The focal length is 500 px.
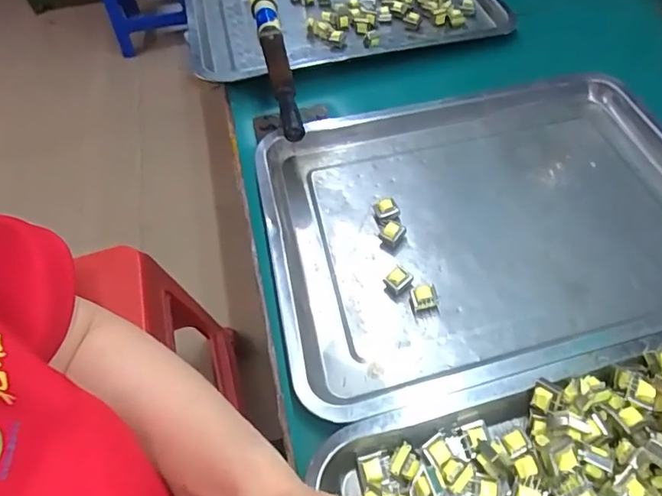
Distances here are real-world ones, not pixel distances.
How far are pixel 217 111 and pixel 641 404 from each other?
1.74 meters

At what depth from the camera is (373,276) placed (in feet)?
1.36

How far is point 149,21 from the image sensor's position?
1.87 m

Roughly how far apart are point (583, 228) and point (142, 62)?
184.8 centimetres

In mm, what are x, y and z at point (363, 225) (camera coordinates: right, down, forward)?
(32, -21, 447)

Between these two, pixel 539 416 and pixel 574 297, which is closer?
pixel 539 416

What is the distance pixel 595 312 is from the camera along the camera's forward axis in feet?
1.19

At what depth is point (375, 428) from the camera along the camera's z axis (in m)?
0.33

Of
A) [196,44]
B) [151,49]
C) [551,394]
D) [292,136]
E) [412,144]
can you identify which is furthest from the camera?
[151,49]

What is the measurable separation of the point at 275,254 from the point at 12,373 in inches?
8.03

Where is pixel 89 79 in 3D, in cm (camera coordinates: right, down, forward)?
(-92.1, -65.6, 201.8)

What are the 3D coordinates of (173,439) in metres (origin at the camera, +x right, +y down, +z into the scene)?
(-0.084, 0.104, 0.286)

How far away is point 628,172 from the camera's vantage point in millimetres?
445

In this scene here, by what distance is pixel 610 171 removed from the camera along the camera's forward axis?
17.76 inches

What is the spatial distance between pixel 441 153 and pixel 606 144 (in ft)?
0.55

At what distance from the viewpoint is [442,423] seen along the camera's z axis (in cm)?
32.3

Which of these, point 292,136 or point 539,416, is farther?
point 292,136

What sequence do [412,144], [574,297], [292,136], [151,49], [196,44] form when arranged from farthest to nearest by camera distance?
1. [151,49]
2. [196,44]
3. [412,144]
4. [292,136]
5. [574,297]

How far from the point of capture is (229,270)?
5.857 ft

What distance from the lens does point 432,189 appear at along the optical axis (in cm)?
46.8

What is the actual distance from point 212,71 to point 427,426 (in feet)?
1.43

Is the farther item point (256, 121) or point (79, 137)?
point (79, 137)

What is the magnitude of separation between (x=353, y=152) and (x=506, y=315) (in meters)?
0.22
